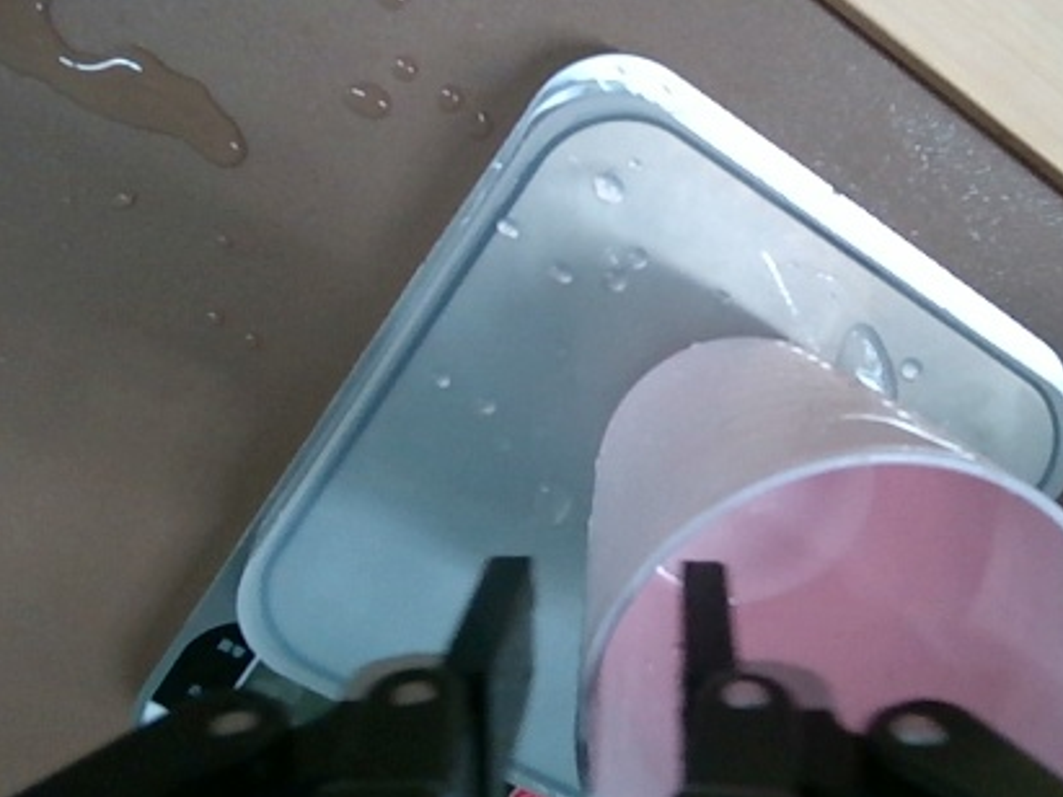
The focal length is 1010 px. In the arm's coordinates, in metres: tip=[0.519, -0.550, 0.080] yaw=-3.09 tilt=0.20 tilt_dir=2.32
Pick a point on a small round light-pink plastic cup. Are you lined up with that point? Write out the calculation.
Small round light-pink plastic cup: pixel (867, 643)
Going straight down, the gripper lands at: (604, 656)
Gap right in the picture ~ 0.052 m
Gap up in the picture ~ -0.017 m
Picture right, in the arm's axes = (cos(yaw), sin(yaw)) = (cos(-3.09), sin(-3.09)) = (-0.999, -0.052)
Picture up, in the arm's axes = (-sin(yaw), cos(yaw)) = (0.052, -0.999)
Move = gap right * picture right + gap up * picture up = 0.052 * (-0.999, -0.052) + (-0.017) * (0.052, -0.999) = (-0.053, 0.014) m
Goal = tip + move = (0.519, -0.550) + (-0.053, 0.014) = (0.466, -0.536) m
Distance to move = sqrt((-0.053)**2 + 0.014**2) = 0.055 m
Lined up (within 0.02 m)? 0.055 >= 0.02, so no
